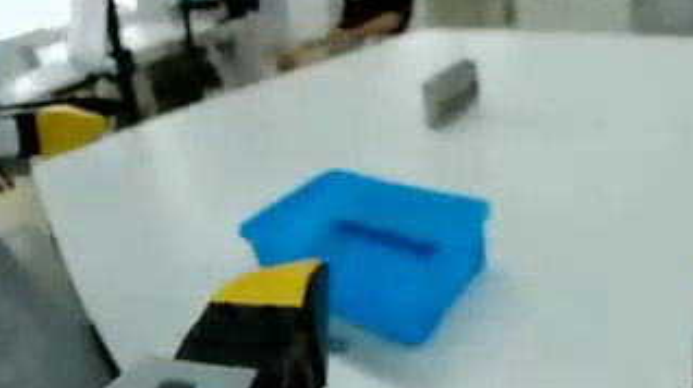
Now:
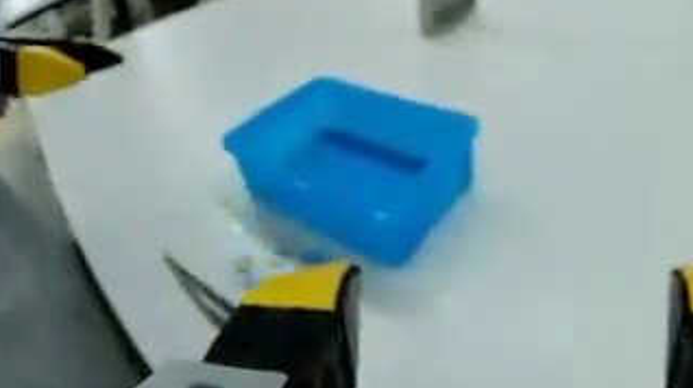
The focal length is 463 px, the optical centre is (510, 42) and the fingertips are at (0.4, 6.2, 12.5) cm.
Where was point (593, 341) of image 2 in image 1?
out of view
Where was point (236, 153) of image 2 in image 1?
[253, 241]
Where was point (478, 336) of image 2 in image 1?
out of view
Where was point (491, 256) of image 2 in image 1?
[507, 332]
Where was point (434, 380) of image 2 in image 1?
out of view
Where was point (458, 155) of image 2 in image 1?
[470, 239]
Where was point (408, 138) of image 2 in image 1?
[420, 225]
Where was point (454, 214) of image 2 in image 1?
[468, 295]
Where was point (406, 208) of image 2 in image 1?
[421, 291]
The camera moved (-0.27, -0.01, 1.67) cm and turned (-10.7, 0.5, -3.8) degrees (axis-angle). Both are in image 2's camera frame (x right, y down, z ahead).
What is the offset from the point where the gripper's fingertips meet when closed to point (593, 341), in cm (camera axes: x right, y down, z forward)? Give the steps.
Same point in image 1: out of view, so can't triangulate
Depth ~ 21.5 cm
Right of the camera ~ 4.6 cm
Down from the camera ~ 16.5 cm
Offset = (right, down, depth) - fingertips = (4.6, 16.5, 21.5) - (0.4, 6.2, 12.5) = (4.2, 10.3, 9.0) cm
Is that point where the fingertips would close? no
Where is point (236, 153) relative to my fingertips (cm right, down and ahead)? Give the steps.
Same point in image 1: (253, 241)
Lens distortion: too large to triangulate
Depth ~ 28.4 cm
Right of the camera ~ -19.7 cm
Down from the camera ~ 8.0 cm
Offset = (right, down, depth) - fingertips = (-19.7, 8.0, 28.4) - (0.4, 6.2, 12.5) = (-20.1, 1.8, 15.9) cm
Is that point where the fingertips would close? no
